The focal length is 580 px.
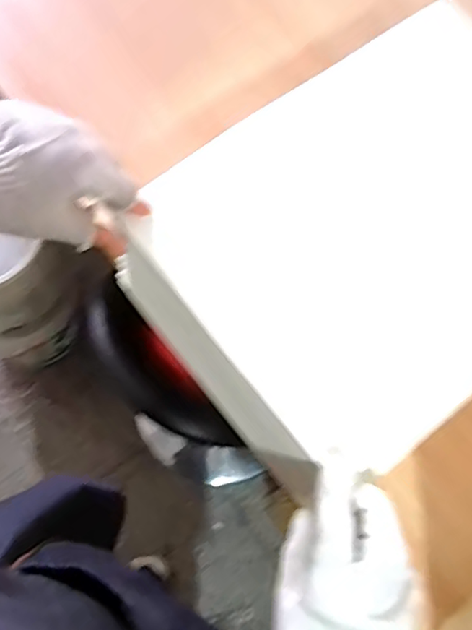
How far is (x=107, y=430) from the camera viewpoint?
4.446 ft

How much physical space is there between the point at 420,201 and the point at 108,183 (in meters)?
0.266

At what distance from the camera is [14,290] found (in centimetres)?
100.6

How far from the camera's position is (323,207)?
487 millimetres

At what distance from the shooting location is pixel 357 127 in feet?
1.641

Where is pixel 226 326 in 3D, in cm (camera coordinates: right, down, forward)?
(-0.8, 0.9, 44.2)

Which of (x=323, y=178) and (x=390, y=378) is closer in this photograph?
(x=390, y=378)

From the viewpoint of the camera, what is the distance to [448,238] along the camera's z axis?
48.8cm

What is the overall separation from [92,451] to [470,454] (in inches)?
36.00

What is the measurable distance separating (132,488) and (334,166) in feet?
3.402

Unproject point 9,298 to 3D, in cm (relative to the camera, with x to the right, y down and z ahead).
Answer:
(-40.8, -3.0, 101.9)

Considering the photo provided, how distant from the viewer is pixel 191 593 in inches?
48.29

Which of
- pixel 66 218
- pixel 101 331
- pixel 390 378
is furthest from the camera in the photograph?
pixel 101 331

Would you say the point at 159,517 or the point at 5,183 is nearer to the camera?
the point at 5,183

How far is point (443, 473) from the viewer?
27.22 inches

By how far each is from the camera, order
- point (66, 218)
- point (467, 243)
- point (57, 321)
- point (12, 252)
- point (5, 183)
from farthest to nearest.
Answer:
point (57, 321) > point (12, 252) > point (467, 243) > point (66, 218) > point (5, 183)

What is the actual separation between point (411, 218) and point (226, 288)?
6.66 inches

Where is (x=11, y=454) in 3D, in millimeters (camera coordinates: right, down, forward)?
(-525, 324, 1320)

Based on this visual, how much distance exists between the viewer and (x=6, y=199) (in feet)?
1.159

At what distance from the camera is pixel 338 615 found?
13.79 inches

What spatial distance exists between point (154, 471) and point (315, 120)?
3.381 feet

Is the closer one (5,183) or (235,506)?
(5,183)

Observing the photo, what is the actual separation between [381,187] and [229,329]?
7.18 inches
